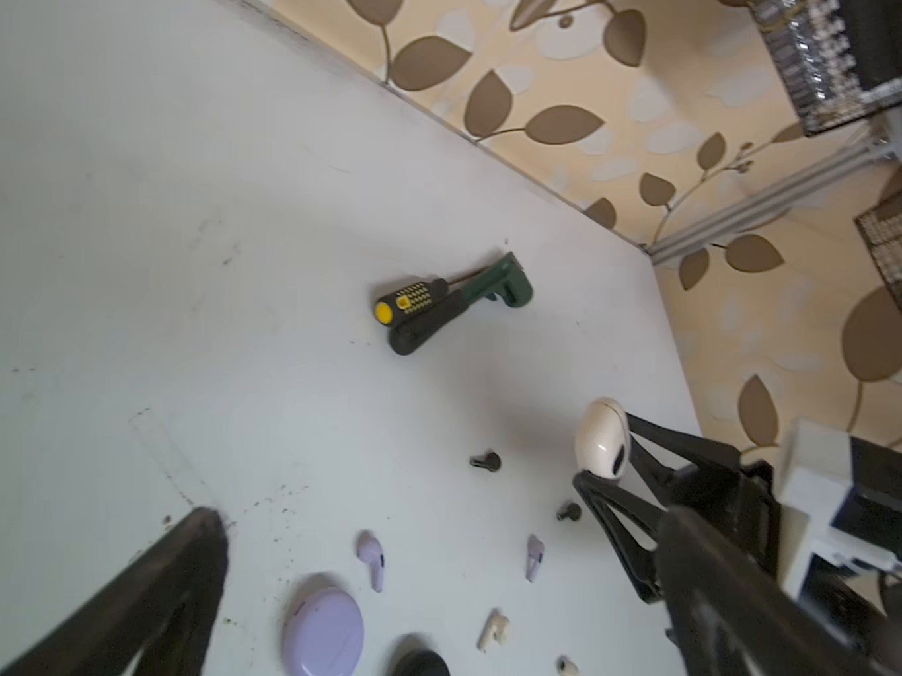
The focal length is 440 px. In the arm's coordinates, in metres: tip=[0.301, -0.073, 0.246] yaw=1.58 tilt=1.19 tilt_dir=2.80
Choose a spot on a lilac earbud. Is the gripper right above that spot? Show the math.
Lilac earbud: at (367, 551)
Going straight down, the gripper lands at: (162, 580)
Gap right in the picture ≈ 0.123 m
Gap up in the picture ≈ 0.018 m
Picture right, in the arm's axes = (cos(yaw), sin(yaw)) = (cos(1.58), sin(1.58)) = (-0.009, 1.000)
Picture up, in the arm's axes = (-sin(yaw), cos(yaw)) = (-1.000, -0.009)
Move = gap right × picture right + gap up × picture up = 0.123 × (-0.009, 1.000) + 0.018 × (-1.000, -0.009) = (-0.019, 0.123) m
New position = tip + move = (0.301, -0.073) + (-0.019, 0.123) = (0.282, 0.050) m
Distance to move = √((-0.019)² + 0.123²) = 0.124 m
Lined up (within 0.02 m)? 0.124 ≥ 0.02, so no
